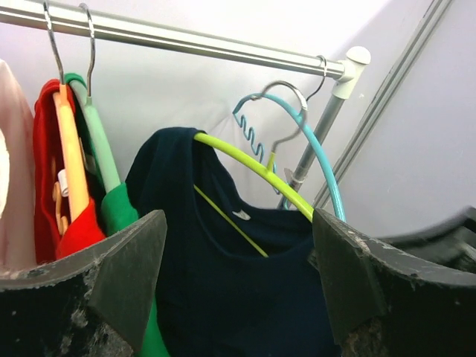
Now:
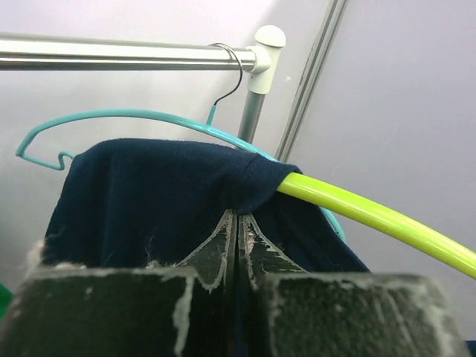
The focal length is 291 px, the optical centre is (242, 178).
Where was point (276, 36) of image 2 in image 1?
[363, 55]
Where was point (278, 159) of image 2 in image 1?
[337, 168]
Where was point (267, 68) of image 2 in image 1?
[351, 79]
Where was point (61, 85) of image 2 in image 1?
[185, 70]
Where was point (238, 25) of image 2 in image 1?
[327, 43]
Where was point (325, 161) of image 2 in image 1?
[382, 177]
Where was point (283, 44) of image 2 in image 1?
[368, 62]
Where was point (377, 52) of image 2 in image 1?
[454, 82]
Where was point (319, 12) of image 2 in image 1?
[403, 39]
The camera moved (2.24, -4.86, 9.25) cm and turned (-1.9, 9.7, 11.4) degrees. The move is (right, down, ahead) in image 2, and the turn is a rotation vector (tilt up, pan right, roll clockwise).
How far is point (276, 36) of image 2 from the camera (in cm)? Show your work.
Match in image 1: (363, 55)
Lens distortion: small
Without the rotation = (363, 55) rotated by (1.9, -9.7, -11.4) degrees = (284, 33)
Shift in x = 284 − 276 = 8 px, too small to triangulate
Depth ≈ 27.8 cm
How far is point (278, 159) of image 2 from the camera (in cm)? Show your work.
Match in image 1: (337, 168)
Lens distortion: small
Without the rotation = (337, 168) rotated by (1.9, -9.7, -11.4) degrees = (281, 146)
Shift in y = 146 − 159 = -13 px
Pixels from centre = 146 − 178 = -32 px
Depth = (focal length × move down − pixels from centre × move ahead) ÷ shift = (291 × (-4.86) − (-32) × 9.25) ÷ (-13) = (-1414.26 − (-296)) ÷ (-13) = -1118.26 ÷ (-13) = 86.0 cm
